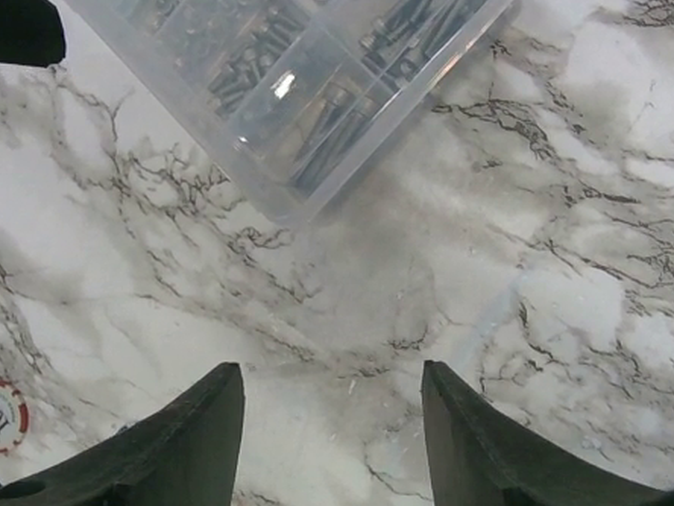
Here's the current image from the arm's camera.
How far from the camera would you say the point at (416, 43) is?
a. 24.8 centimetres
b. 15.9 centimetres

a

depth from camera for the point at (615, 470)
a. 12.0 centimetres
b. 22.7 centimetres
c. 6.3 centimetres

b

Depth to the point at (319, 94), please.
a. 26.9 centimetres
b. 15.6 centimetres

a

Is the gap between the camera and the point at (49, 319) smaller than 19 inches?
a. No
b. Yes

b

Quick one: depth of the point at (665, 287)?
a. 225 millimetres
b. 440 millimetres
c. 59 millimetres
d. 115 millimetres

a

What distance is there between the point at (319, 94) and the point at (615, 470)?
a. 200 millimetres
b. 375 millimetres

a

